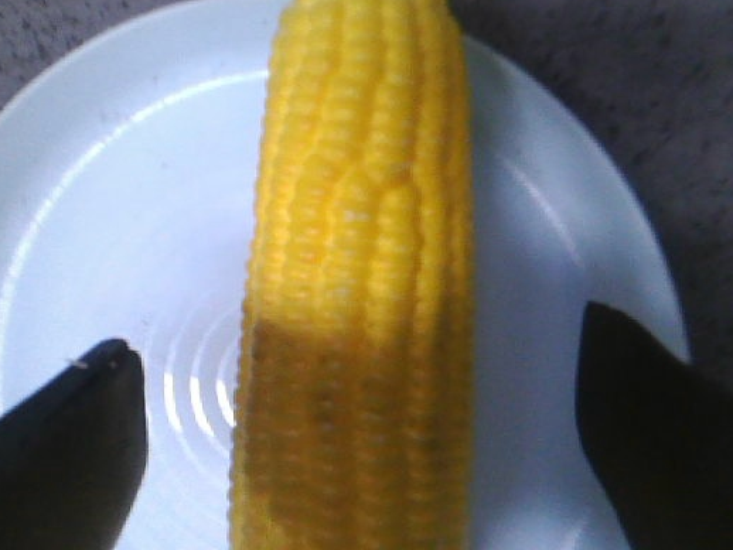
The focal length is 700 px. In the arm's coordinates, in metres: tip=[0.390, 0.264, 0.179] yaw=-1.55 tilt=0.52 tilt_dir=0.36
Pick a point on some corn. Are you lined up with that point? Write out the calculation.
Corn: pixel (351, 433)
Going straight down, the gripper lands at: (372, 383)
Error right in the picture ~ -0.004 m
Error up in the picture ~ -0.008 m
Picture right, in the arm's axes = (cos(yaw), sin(yaw)) = (cos(-1.55), sin(-1.55)) = (0.021, -1.000)
Picture up, in the arm's axes = (-sin(yaw), cos(yaw)) = (1.000, 0.021)
Move = error right * picture right + error up * picture up = -0.004 * (0.021, -1.000) + (-0.008) * (1.000, 0.021) = (-0.008, 0.004) m
Target = tip + move = (0.390, 0.264) + (-0.008, 0.004) = (0.382, 0.268) m
Distance to move = sqrt((-0.008)**2 + 0.004**2) = 0.009 m
Lined up (within 0.02 m)? 0.009 < 0.02, so yes
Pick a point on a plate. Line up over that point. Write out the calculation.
Plate: pixel (91, 221)
Going straight down, the gripper lands at: (372, 383)
Error right in the picture ~ -0.082 m
Error up in the picture ~ 0.036 m
Picture right, in the arm's axes = (cos(yaw), sin(yaw)) = (cos(-1.55), sin(-1.55)) = (0.021, -1.000)
Picture up, in the arm's axes = (-sin(yaw), cos(yaw)) = (1.000, 0.021)
Move = error right * picture right + error up * picture up = -0.082 * (0.021, -1.000) + 0.036 * (1.000, 0.021) = (0.034, 0.083) m
Target = tip + move = (0.390, 0.264) + (0.034, 0.083) = (0.424, 0.347) m
Distance to move = sqrt(0.034**2 + 0.083**2) = 0.090 m
Lined up before the move (within 0.02 m)? 0.090 >= 0.02, so no
